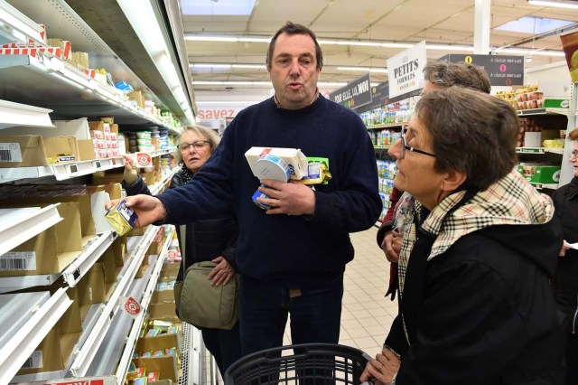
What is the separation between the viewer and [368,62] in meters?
16.9

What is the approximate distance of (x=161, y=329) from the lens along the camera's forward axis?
3.00 m

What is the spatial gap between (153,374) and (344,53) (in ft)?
47.6

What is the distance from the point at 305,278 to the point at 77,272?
845 mm

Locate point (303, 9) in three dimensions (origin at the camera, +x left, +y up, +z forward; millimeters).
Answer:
(-382, 4692, 10094)

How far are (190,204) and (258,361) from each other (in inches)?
27.3

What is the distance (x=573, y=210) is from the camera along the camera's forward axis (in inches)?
106

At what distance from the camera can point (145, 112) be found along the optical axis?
2781 millimetres

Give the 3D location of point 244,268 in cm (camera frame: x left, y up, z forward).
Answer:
(19, -33, 169)

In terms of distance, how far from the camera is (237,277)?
2146mm

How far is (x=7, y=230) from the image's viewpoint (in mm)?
885

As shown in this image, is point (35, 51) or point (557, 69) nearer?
point (35, 51)

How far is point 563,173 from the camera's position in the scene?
142 inches

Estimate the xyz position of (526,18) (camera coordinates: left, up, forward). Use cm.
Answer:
(-715, 522, 1182)

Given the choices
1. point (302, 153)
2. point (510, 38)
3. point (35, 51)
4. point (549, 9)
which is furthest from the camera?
point (510, 38)

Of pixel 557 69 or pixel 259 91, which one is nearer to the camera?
pixel 557 69

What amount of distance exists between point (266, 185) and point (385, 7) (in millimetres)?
10107

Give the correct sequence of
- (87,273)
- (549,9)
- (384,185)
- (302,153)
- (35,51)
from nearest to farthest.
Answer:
(35,51) < (302,153) < (87,273) < (384,185) < (549,9)

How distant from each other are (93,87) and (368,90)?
298 inches

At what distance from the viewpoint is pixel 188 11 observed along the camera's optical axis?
9.91m

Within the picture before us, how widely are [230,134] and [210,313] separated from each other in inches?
37.7

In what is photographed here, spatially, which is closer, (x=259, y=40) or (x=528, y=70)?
(x=528, y=70)

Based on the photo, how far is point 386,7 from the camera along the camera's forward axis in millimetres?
10055
